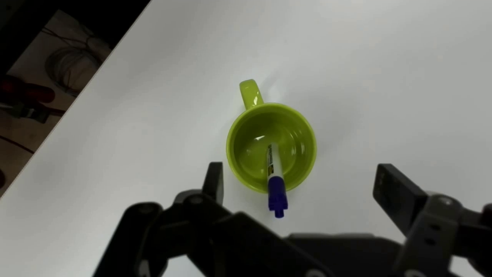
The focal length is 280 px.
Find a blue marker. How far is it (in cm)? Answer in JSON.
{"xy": [277, 195], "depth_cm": 23.1}
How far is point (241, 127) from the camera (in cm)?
29.6
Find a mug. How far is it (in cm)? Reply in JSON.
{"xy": [270, 123], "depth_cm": 33.7}
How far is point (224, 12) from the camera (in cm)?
37.5
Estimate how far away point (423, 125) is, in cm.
35.8
